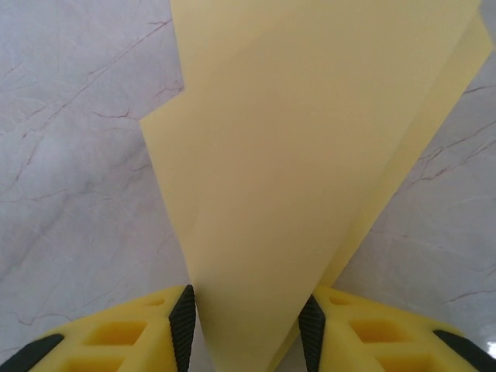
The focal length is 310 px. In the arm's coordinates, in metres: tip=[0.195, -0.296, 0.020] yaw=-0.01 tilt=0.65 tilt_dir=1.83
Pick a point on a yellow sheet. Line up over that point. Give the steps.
Yellow sheet: pixel (310, 139)
Where the gripper would land: (246, 301)
Offset right in the image ≈ 0.022 m
Offset up in the image ≈ 0.048 m
Image right, in the arm's axes = (cos(yaw), sin(yaw)) = (cos(-0.01), sin(-0.01)) = (1.000, -0.010)
Image up, in the arm's axes = (-sin(yaw), cos(yaw)) = (0.010, 1.000)
Move = offset right * image right + offset up * image up = 0.022 * (1.000, -0.010) + 0.048 * (0.010, 1.000) = (0.022, 0.048) m
New position = tip + move = (0.195, -0.296) + (0.022, 0.048) = (0.217, -0.248) m
Distance to move = sqrt(0.022^2 + 0.048^2) = 0.053 m
Already lined up (within 0.02 m)? 0.053 >= 0.02, so no
